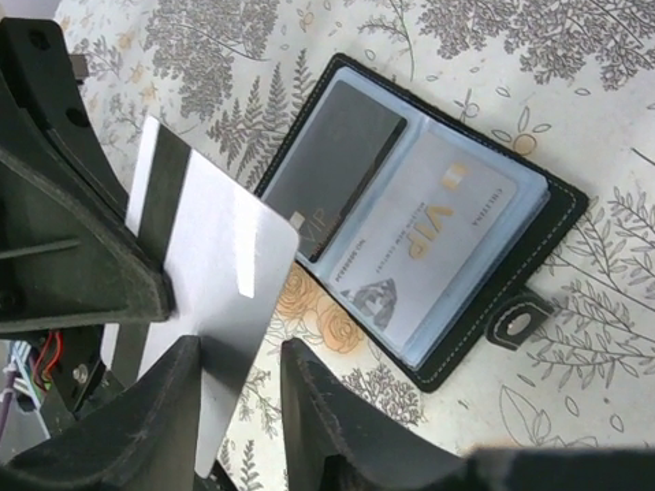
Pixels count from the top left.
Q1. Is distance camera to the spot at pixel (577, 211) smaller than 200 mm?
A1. No

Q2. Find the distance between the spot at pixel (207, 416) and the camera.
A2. Looks like 148 mm.

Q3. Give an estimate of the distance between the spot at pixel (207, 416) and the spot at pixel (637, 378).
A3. 159 mm or so.

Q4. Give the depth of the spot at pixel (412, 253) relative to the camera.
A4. Around 276 mm.

